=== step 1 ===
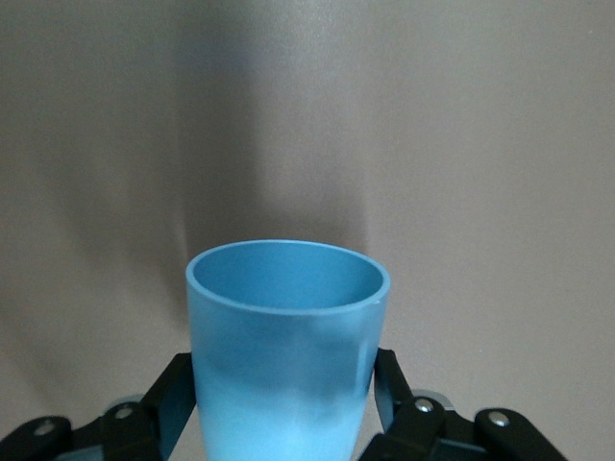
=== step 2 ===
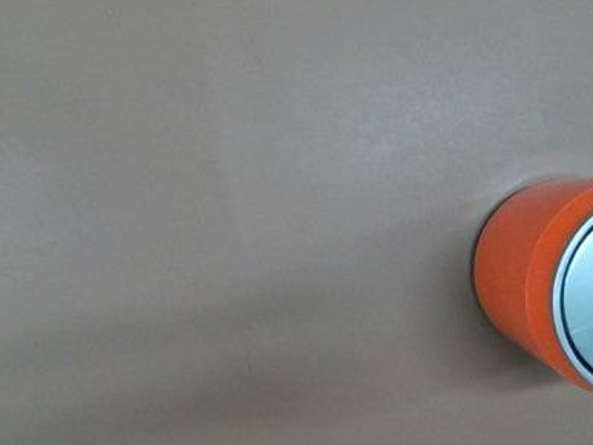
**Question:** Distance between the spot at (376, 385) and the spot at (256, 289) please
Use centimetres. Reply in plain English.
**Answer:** It comes to 17.0 cm.

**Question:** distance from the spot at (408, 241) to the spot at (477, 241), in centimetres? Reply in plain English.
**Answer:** Looks like 7.2 cm.

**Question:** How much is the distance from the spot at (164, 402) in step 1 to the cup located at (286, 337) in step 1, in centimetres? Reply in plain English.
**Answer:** Estimated: 4.8 cm.

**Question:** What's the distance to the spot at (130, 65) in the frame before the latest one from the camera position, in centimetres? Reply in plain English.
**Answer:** The camera is 17.1 cm from the spot at (130, 65) in the frame before the latest one.

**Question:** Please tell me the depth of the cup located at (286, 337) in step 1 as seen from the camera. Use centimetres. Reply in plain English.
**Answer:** That's 11.6 cm.

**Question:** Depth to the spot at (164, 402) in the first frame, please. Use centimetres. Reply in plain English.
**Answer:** Close to 12.2 cm.

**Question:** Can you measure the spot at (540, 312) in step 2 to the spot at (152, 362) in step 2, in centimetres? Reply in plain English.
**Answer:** Approximately 41.5 cm.

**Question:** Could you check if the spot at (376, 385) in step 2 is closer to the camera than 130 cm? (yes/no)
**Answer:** Yes

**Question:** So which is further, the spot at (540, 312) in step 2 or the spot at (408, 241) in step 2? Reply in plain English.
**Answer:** I'd go with the spot at (408, 241) in step 2.

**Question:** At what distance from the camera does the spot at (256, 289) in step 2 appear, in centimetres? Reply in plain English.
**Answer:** Estimated at 64.4 cm.

